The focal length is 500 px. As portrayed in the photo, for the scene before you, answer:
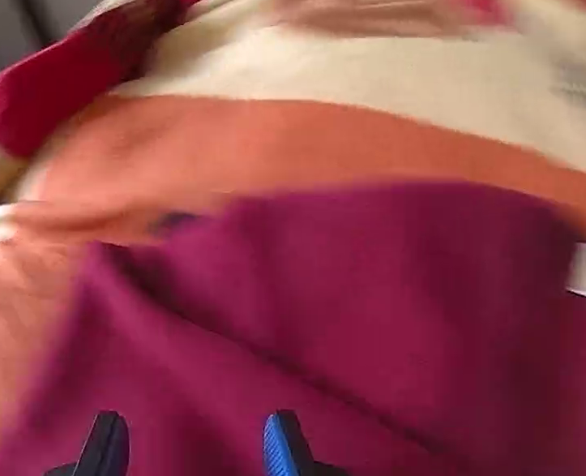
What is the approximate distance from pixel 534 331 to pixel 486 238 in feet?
0.11

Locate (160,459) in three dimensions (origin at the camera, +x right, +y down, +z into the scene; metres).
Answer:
(-0.040, 0.069, 0.140)

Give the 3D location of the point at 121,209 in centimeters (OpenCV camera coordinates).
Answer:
(-7.6, -1.4, 21.5)

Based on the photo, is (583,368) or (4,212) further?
(4,212)

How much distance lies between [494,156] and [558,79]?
0.08 meters

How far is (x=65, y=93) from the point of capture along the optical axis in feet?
0.89

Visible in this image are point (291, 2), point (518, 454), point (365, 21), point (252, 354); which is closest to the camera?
point (518, 454)

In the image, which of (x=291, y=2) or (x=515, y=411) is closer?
(x=515, y=411)

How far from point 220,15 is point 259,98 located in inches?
4.59

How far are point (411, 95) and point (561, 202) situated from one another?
82 millimetres

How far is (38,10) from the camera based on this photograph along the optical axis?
4.693 feet

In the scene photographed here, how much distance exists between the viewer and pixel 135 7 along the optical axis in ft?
1.00

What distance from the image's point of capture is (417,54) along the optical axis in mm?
231

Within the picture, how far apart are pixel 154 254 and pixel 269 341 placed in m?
0.06

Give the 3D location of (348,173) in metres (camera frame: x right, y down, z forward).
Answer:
(0.023, -0.026, 0.198)

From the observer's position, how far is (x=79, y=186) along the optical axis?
0.23m

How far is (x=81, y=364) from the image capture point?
0.16 meters

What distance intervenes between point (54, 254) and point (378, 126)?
0.530ft

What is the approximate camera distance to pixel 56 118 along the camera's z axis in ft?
0.89

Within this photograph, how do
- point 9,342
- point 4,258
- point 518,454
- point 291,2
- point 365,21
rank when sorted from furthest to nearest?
point 291,2 > point 365,21 > point 4,258 > point 9,342 > point 518,454

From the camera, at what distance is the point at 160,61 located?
0.30m

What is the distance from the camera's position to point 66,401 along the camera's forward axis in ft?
0.52

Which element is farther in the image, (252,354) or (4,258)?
(4,258)
